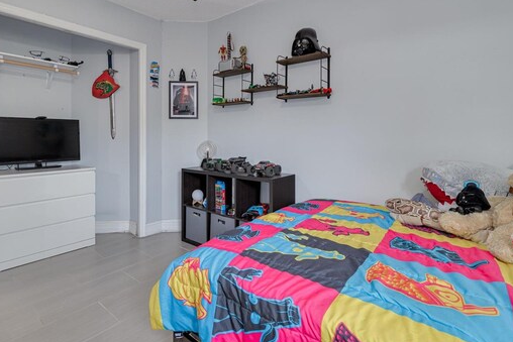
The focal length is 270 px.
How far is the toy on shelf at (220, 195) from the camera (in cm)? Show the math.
Edge pixels: (220, 180), (220, 214)
True size ~ 35.5 cm
Size in pixels = 214 - 180 = 34 px
Distance = focal length * true size / size in pixels = 270 * 35.5 / 34 = 281.9 cm
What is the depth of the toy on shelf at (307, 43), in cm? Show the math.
Edge pixels: (291, 47), (320, 47)
True size ~ 25.6 cm
Size in pixels = 320 - 291 = 29 px
Distance = focal length * true size / size in pixels = 270 * 25.6 / 29 = 238.3 cm
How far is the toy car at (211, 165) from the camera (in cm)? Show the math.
Edge pixels: (200, 164), (222, 164)
True size ~ 23.0 cm
Size in pixels = 222 - 200 = 22 px
Distance = focal length * true size / size in pixels = 270 * 23.0 / 22 = 282.3 cm
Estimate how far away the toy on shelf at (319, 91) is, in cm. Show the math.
Edge pixels: (309, 91), (332, 91)
True size ~ 19.4 cm
Size in pixels = 332 - 309 = 23 px
Distance = focal length * true size / size in pixels = 270 * 19.4 / 23 = 227.7 cm
